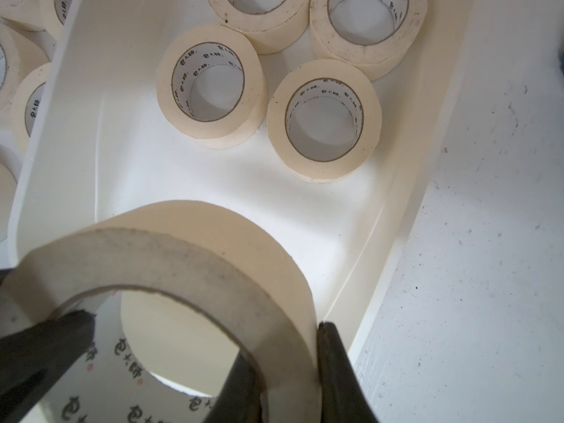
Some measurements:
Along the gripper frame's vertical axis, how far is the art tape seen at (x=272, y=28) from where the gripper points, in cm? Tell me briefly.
Move the gripper 13 cm up.

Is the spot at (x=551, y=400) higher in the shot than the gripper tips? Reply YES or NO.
NO.

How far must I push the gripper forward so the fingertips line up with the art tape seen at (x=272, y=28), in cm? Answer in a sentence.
The remaining forward travel before the fingers are even with the art tape seen at (x=272, y=28) is 24 cm.

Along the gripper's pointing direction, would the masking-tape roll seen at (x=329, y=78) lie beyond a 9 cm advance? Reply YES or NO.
YES

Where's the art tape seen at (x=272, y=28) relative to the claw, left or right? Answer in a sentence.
With respect to the fingers, the art tape seen at (x=272, y=28) is located on the left.

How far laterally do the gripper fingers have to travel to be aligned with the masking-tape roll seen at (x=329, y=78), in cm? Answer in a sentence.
The left/right displacement of the masking-tape roll seen at (x=329, y=78) relative to the tool tip is 4 cm to the right.

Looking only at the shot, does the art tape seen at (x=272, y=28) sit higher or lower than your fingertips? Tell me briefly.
In the shot, the art tape seen at (x=272, y=28) appears higher than the fingertips.

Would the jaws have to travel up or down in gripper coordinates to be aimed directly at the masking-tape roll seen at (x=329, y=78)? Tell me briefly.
The gripper should go up.

